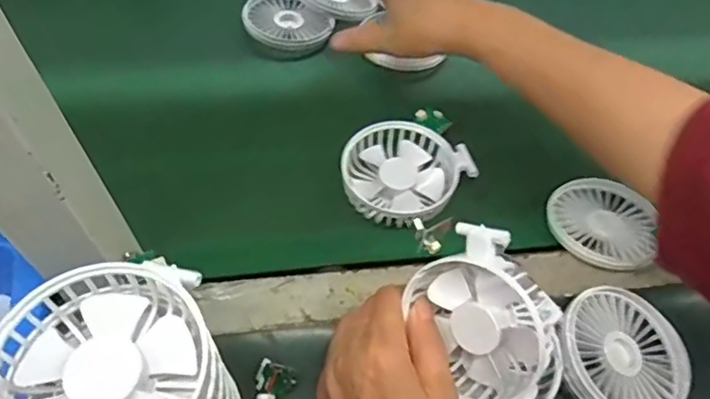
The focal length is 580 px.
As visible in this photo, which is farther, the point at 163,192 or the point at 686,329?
the point at 163,192

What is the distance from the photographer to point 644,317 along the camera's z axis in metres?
0.400

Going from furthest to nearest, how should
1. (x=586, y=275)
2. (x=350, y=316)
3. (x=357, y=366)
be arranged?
(x=586, y=275)
(x=350, y=316)
(x=357, y=366)

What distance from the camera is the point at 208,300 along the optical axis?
403 millimetres

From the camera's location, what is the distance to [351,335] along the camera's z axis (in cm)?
35.8

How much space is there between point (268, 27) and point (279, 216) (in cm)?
20.4

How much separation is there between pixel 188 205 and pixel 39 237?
0.623ft

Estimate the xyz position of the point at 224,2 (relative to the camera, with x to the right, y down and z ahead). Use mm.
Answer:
(-158, -240, 700)

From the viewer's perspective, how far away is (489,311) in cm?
33.2

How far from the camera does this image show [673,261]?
356 millimetres

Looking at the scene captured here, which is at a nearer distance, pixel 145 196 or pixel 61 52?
pixel 145 196

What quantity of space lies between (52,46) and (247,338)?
1.523 feet

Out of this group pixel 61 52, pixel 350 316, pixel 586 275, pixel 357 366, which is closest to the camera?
pixel 357 366

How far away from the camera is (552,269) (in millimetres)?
428

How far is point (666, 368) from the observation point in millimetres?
383

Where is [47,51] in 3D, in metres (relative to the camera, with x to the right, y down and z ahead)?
(-0.350, -0.168, 0.656)

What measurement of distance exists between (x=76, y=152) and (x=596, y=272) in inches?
14.02

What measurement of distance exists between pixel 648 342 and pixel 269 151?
13.33 inches

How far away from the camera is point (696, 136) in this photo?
33.1cm

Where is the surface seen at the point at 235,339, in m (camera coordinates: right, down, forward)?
(-0.081, 0.096, 0.393)

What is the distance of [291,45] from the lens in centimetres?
54.9

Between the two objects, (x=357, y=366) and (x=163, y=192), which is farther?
(x=163, y=192)

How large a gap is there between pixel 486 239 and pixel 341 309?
133 mm
